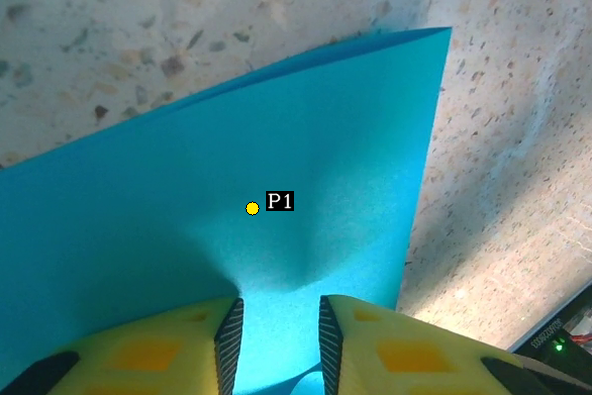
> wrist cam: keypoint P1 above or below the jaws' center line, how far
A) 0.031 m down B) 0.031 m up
B
